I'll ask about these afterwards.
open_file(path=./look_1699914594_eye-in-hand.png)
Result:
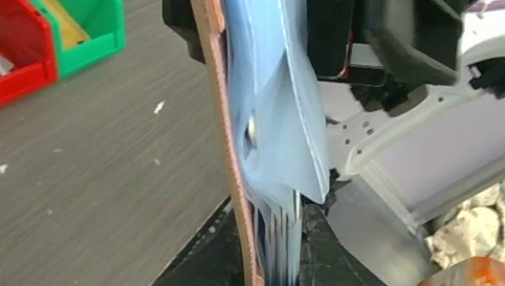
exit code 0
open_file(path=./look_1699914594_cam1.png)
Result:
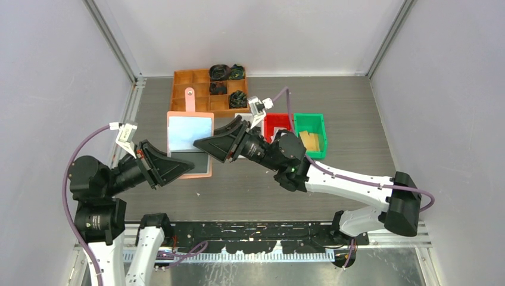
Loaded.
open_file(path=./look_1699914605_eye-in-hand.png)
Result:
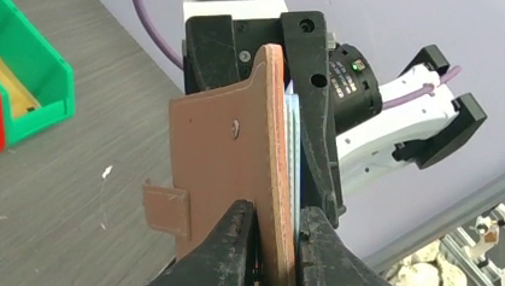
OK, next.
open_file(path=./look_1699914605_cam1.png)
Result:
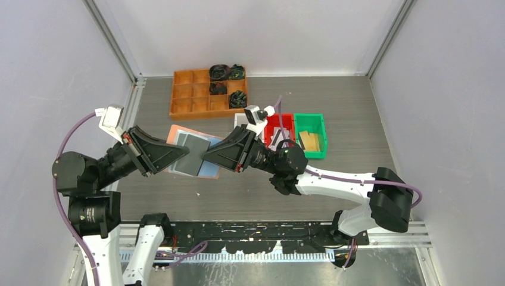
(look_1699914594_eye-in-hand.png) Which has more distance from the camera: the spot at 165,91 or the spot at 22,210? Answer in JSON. {"answer": "spot at 165,91"}
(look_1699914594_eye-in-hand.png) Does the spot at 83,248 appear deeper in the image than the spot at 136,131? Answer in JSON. {"answer": false}
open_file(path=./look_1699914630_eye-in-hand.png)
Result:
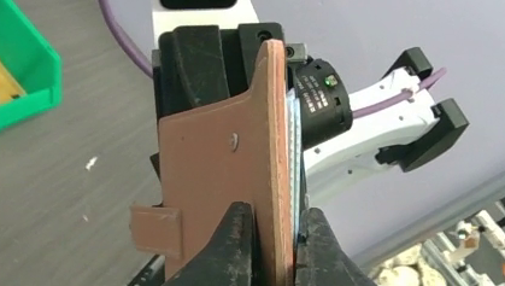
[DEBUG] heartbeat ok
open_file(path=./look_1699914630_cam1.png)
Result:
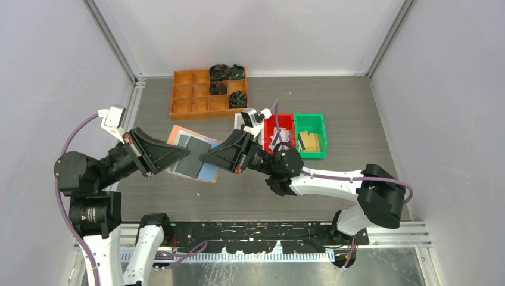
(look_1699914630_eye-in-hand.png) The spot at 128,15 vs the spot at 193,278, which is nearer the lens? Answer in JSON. {"answer": "spot at 193,278"}
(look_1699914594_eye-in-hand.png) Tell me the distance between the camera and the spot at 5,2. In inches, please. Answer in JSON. {"answer_in": 22.5}
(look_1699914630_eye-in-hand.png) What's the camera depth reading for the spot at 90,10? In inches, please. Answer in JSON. {"answer_in": 36.4}
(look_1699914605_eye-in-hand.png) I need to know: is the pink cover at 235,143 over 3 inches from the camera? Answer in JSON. {"answer": true}
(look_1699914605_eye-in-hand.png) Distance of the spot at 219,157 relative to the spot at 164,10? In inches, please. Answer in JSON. {"answer_in": 33.5}
